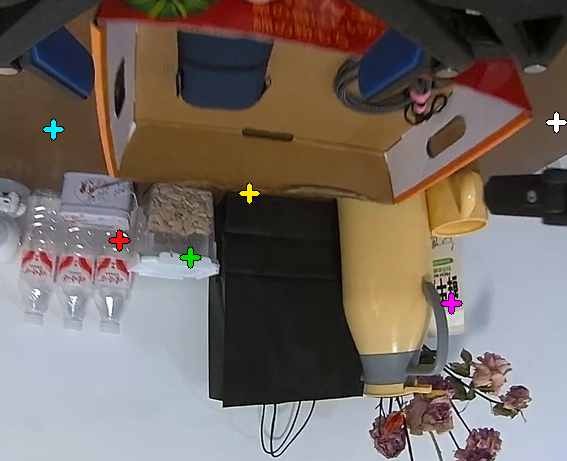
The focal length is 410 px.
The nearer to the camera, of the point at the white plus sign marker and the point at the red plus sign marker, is the point at the white plus sign marker.
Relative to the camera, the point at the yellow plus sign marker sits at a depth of 63cm.
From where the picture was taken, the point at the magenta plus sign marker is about 65cm away.
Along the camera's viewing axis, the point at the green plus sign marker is 55cm out.
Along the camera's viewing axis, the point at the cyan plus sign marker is 41cm out.
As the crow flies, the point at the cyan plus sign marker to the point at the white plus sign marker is 62cm.
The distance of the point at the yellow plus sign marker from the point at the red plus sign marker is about 22cm.
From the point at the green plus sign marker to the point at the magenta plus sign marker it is 44cm.
